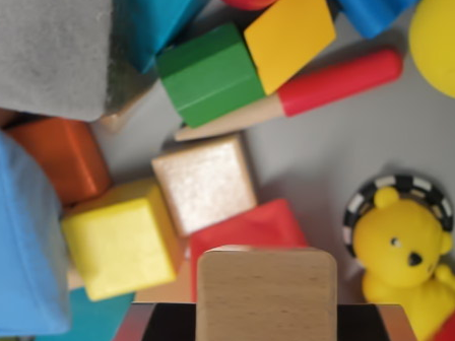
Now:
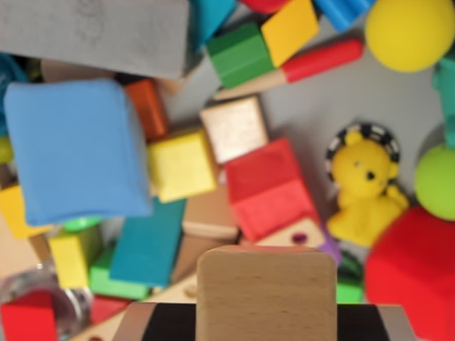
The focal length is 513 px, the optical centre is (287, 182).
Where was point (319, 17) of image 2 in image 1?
[336, 16]
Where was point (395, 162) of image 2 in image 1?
[448, 231]
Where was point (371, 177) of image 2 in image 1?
[415, 260]
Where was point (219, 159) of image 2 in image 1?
[184, 231]
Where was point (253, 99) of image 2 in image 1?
[234, 141]
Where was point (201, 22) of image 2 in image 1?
[147, 24]
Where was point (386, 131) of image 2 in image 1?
[434, 185]
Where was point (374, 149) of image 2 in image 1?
[417, 214]
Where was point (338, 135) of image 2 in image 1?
[362, 191]
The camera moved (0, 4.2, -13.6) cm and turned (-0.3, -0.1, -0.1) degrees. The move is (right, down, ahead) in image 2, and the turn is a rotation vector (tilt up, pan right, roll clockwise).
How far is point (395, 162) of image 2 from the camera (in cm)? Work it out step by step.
In image 1: (448, 231)
Lens distortion: small
Without the rotation = (448, 231) rotated by (0.3, 0.1, 0.1) degrees = (449, 229)
Shift in y = 229 - 162 = 67 px
Pixels from centre = 229 - 182 = 47 px
Depth = (focal length * move down - pixels from centre * move ahead) / shift = (513 * 4.2 - 47 * (-13.6)) / 67 = (2154.6 - (-639.2)) / 67 = 2793.8 / 67 = 41.7 cm
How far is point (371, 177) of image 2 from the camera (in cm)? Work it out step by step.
In image 1: (415, 260)
Lens distortion: small
Without the rotation = (415, 260) rotated by (0.3, 0.1, 0.1) degrees = (416, 258)
Shift in y = 258 - 177 = 81 px
Pixels from centre = 258 - 182 = 76 px
Depth = (focal length * move down - pixels from centre * move ahead) / shift = (513 * 4.2 - 76 * (-13.6)) / 81 = (2154.6 - (-1033.6)) / 81 = 3188.2 / 81 = 39.4 cm
